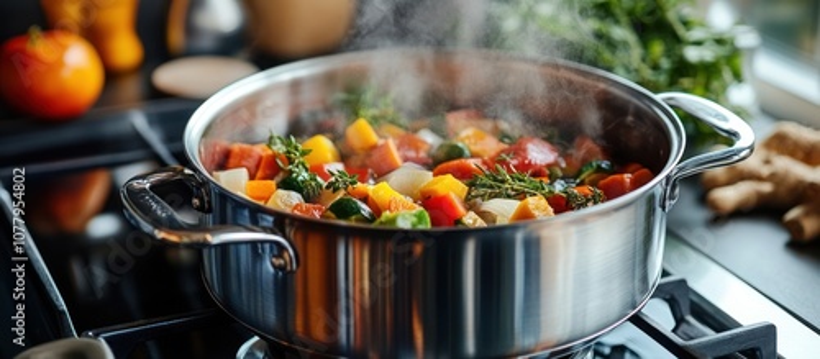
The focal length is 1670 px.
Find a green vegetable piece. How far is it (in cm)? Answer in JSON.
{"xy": [405, 220], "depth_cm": 77.5}
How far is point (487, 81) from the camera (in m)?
0.99
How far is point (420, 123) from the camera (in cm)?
100.3
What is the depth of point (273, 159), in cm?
91.4
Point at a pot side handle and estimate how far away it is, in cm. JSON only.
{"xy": [182, 230], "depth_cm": 74.3}
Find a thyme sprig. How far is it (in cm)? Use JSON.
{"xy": [527, 187], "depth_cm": 84.8}
